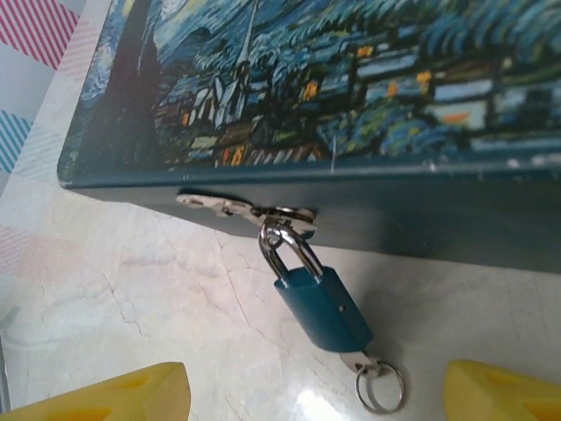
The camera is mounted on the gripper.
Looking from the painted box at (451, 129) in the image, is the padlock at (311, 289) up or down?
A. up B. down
B. down

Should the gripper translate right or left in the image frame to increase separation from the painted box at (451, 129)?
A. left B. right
A. left

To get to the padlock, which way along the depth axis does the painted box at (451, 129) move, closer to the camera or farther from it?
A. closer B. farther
B. farther

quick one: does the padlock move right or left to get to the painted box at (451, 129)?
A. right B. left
A. right

